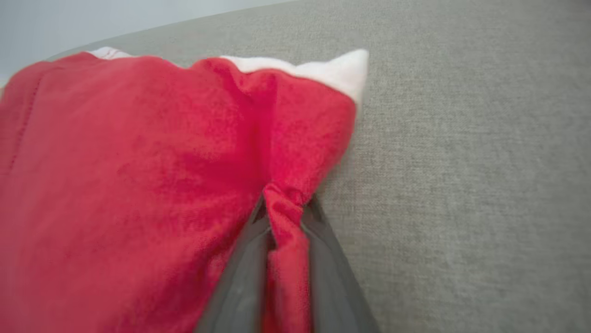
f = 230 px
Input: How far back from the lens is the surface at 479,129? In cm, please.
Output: 10.1 cm
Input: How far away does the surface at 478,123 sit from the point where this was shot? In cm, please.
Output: 10.3 cm
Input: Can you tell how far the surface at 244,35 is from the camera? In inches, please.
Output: 8.1 in
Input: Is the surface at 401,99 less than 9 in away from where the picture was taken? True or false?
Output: true
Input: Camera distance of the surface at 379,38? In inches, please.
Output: 6.2 in
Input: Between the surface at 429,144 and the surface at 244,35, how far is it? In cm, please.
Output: 19.0 cm
